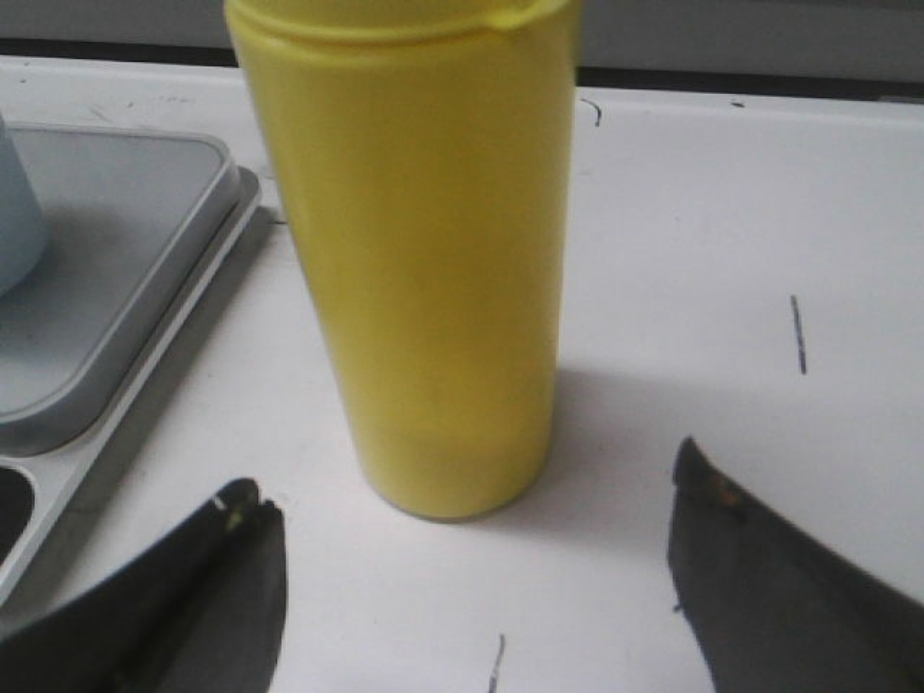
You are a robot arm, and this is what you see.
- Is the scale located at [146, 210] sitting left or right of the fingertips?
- Left
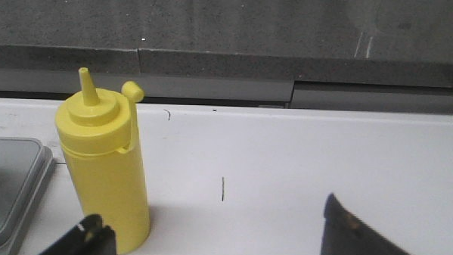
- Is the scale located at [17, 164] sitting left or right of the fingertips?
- Left
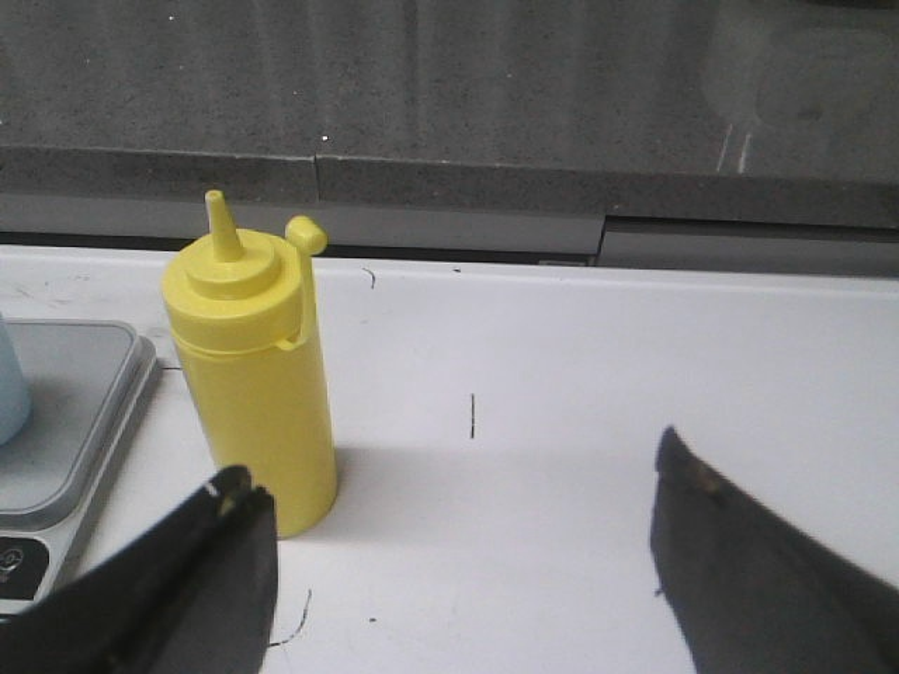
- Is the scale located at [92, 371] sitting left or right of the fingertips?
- Left
